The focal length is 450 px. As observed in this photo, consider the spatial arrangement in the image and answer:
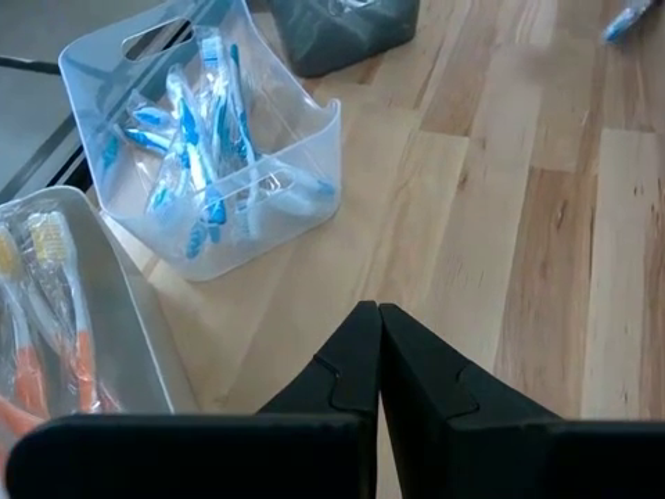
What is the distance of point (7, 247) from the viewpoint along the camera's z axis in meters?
0.228

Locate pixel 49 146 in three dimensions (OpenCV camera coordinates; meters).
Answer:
(-1.129, -0.412, 1.791)

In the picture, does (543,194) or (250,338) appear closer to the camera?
(250,338)

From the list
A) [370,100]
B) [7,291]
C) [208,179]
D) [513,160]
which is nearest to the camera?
[7,291]

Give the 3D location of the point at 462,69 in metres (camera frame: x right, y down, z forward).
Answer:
(0.108, -0.150, 0.374)

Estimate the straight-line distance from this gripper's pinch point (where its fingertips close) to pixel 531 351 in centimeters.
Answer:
16.5

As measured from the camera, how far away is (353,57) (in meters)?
0.394

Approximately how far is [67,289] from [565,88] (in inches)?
14.48

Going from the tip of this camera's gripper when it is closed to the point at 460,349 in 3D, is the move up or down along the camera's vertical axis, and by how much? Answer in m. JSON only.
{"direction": "down", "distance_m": 0.035}

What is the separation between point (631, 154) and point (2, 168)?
211.1 cm

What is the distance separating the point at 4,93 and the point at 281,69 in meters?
2.328

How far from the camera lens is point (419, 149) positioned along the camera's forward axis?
331mm

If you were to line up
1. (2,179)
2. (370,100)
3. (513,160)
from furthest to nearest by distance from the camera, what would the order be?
(2,179) → (370,100) → (513,160)

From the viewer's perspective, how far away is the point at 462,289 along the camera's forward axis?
26.5cm

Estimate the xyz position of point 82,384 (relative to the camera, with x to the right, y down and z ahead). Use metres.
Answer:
(-0.121, 0.065, 0.217)

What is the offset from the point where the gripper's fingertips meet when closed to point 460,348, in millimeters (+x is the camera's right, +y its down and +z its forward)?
(59, 35, 137)

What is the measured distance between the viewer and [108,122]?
0.353 metres

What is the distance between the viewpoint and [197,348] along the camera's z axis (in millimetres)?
268

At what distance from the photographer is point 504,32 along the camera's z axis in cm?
39.2

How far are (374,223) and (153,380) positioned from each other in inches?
6.42

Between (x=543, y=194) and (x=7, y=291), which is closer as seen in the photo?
(x=7, y=291)

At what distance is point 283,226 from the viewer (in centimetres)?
29.1

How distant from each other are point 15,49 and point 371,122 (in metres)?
2.683

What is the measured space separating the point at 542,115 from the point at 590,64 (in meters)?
0.074

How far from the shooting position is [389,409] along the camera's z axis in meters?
0.090

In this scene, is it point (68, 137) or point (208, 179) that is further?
point (68, 137)

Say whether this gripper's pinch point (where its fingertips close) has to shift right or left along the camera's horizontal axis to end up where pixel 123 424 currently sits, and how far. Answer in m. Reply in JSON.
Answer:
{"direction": "left", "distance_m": 0.028}
